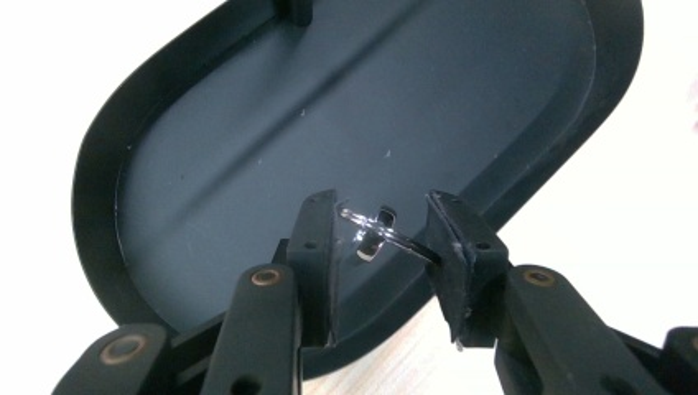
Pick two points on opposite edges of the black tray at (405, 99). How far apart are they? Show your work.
Actual size ≈ 28.8 cm
Opposite edges: (73, 210), (641, 23)
Size in pixels = sqrt((641 - 73)^2 + (210 - 23)^2) = 598 px
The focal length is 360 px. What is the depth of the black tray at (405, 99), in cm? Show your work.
Distance from the camera = focal length * actual size / size in pixels = 360 * 28.8 / 598 = 17.3 cm
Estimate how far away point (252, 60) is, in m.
0.182
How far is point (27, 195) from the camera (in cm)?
16.2
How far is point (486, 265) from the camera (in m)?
0.075
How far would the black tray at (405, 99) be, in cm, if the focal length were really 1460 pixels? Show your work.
Distance from the camera = focal length * actual size / size in pixels = 1460 * 28.8 / 598 = 70.3 cm
